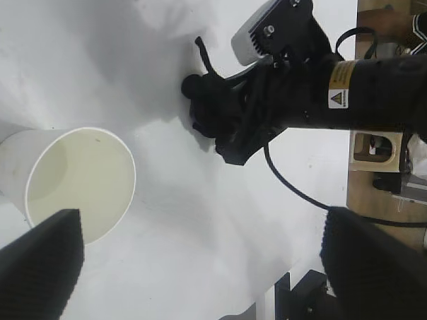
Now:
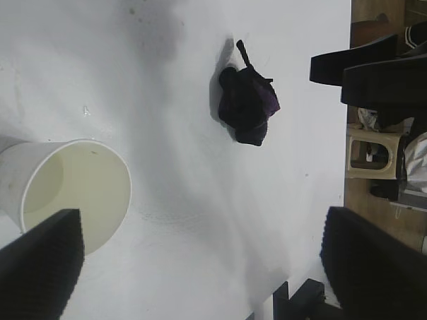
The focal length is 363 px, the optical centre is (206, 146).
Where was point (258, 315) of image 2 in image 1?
[259, 304]
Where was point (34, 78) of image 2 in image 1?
[37, 65]
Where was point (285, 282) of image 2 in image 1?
[287, 273]
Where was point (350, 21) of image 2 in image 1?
[356, 10]
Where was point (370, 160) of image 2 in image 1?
[373, 152]
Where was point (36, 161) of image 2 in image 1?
[40, 148]
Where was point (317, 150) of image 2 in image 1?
[321, 142]
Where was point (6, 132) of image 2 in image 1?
[9, 119]
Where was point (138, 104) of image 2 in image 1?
[142, 93]
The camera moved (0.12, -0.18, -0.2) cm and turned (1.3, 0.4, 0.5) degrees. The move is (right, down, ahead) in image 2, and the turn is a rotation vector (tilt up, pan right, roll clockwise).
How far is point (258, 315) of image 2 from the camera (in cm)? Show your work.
In image 1: (259, 304)
Lens distortion: small
With the camera's turn undone = (259, 304) rotated by (-1.3, -0.4, -0.5) degrees = (258, 313)
Shift in y = 313 − 315 = -2 px, too small to triangulate
Depth ≈ 55.3 cm
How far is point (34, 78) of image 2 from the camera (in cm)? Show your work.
In image 1: (37, 65)
Lens distortion: small
With the camera's turn undone = (37, 65) rotated by (-1.3, -0.4, -0.5) degrees = (34, 75)
Shift in y = 75 − 78 = -3 px, too small to triangulate
Depth ≈ 25.6 cm
